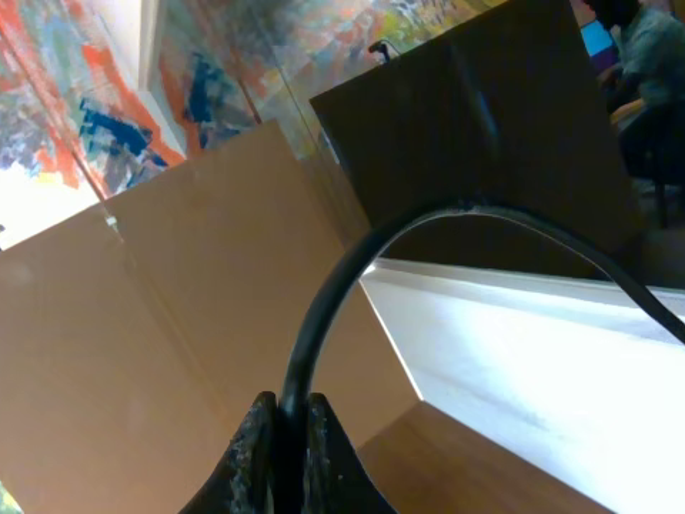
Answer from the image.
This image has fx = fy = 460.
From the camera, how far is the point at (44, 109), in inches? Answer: 77.0 in.
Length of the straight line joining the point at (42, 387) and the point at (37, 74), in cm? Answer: 174.8 cm.
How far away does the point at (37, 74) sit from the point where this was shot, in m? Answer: 1.943 m.
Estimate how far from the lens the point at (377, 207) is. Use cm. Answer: 117.4 cm.
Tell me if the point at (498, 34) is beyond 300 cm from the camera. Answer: No.
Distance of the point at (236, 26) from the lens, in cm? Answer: 243.7 cm.
